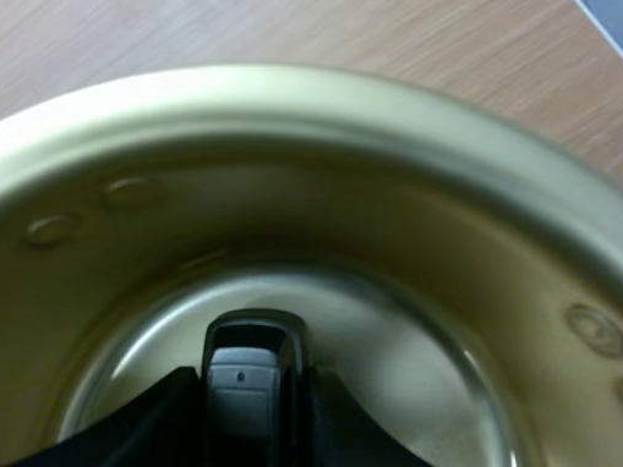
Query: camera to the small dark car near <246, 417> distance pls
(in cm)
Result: 10.2 cm.
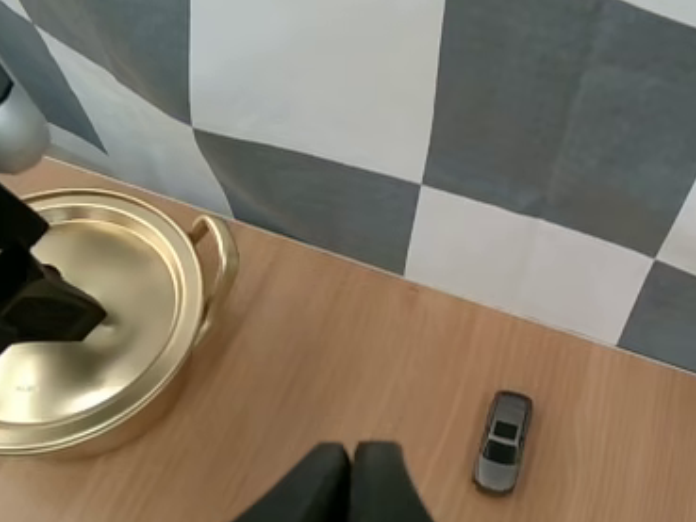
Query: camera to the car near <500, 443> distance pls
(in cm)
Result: 43.6 cm.
